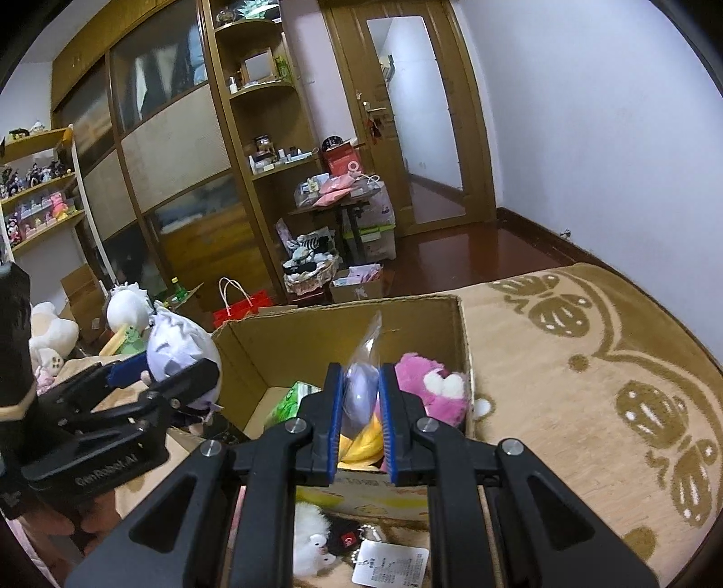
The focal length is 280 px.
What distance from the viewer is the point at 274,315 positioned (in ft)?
0.871

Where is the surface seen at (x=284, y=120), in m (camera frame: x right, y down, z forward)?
(-0.405, -0.960, 1.225)

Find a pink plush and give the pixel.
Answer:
(425, 394)

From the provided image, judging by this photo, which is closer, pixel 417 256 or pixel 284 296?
pixel 284 296

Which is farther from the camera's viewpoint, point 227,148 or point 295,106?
point 295,106

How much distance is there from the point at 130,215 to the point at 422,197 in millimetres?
1948

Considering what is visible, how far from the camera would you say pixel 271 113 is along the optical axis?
1.196 m

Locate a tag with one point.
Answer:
[392,565]

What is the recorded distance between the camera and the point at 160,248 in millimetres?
1309

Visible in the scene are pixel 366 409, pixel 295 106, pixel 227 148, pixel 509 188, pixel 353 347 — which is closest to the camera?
pixel 366 409

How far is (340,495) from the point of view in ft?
0.463

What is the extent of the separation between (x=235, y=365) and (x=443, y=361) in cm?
22.3

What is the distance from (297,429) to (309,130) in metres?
1.542

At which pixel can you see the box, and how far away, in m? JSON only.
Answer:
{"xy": [343, 316], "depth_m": 0.248}

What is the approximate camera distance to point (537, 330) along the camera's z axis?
290 mm

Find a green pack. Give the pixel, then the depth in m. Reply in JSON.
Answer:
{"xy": [289, 402], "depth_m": 0.221}

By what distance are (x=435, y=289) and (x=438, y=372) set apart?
3.872 ft

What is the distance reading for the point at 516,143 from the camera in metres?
1.364

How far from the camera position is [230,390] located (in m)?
0.275

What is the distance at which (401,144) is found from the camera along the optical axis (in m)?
1.694

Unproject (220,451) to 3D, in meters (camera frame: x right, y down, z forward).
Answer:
(-0.038, 0.041, 0.061)
